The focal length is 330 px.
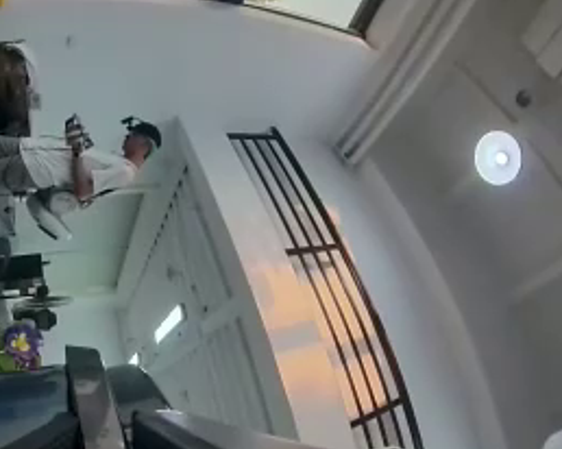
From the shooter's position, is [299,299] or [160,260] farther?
[160,260]

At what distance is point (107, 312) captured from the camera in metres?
6.061

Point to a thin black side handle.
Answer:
(81,397)

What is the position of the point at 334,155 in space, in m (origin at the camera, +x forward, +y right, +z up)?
(4.837, 0.742, 0.917)

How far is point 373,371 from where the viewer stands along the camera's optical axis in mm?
3022

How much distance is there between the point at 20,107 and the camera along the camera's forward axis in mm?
1539

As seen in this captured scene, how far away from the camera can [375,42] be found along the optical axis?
13.175 ft

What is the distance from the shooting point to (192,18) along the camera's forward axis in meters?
2.632

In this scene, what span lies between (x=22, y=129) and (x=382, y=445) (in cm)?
367.7

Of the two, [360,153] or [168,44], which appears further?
[360,153]

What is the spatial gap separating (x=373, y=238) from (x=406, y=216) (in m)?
0.569

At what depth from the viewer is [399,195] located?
179.07 inches

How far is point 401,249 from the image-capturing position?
14.300ft

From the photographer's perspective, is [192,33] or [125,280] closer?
[192,33]

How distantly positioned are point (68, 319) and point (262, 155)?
505.0 cm

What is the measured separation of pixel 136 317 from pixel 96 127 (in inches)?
172.67

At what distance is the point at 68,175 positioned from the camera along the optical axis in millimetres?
1594

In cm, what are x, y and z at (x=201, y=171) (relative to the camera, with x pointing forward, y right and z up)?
(311.8, -71.8, 51.6)
